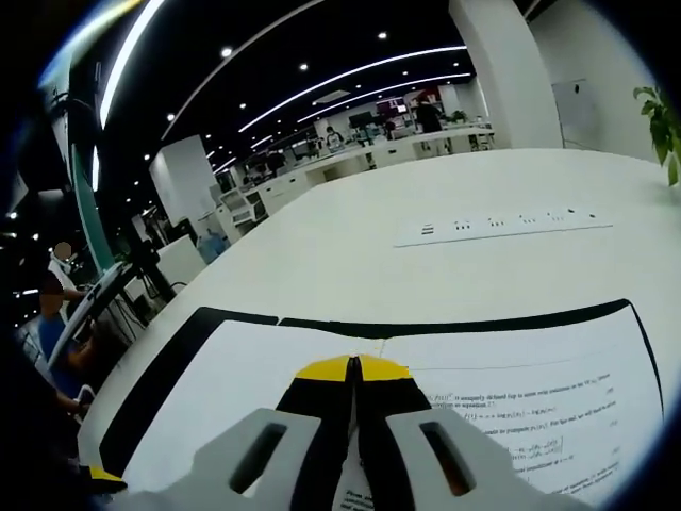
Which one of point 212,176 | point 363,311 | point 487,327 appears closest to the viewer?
point 487,327

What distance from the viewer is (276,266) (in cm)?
30.9

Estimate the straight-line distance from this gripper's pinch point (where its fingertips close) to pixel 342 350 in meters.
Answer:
0.01

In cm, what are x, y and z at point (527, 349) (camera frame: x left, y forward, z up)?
(-9.4, 8.4, -4.7)

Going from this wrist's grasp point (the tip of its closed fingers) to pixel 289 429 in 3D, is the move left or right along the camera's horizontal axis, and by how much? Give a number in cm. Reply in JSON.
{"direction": "left", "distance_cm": 2.2}

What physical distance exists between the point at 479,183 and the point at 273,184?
2.46m

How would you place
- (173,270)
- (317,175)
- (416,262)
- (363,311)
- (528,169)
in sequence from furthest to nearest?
(317,175), (173,270), (528,169), (416,262), (363,311)

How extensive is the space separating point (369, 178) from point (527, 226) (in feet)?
1.74

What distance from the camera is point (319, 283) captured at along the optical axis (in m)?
0.23

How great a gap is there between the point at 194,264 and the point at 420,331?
199.5cm

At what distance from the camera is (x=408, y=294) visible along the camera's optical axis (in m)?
0.17

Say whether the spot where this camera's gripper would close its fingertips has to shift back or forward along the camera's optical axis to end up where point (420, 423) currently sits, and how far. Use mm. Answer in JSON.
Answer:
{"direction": "back", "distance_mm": 72}

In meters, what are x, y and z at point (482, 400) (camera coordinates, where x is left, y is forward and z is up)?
(-0.061, 0.075, -0.064)

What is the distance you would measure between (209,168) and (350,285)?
5119 mm

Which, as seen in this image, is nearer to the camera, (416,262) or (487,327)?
(487,327)

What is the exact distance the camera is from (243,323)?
0.688 feet

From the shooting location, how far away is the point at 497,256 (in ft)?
0.56

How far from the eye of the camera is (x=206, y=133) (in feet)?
12.63

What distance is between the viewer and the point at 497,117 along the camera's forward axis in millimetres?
1683

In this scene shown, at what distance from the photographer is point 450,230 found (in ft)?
0.78

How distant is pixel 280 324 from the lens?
191 millimetres

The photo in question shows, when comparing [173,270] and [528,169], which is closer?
[528,169]

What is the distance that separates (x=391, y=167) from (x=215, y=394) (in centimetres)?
78.6

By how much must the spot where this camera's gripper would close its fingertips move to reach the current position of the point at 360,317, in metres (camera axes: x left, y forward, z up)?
(-0.004, 0.044, 0.018)

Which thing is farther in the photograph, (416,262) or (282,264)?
(282,264)

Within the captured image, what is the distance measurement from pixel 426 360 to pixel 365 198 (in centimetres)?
40.4

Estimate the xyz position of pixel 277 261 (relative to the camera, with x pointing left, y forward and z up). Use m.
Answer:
(0.109, 0.326, 0.000)
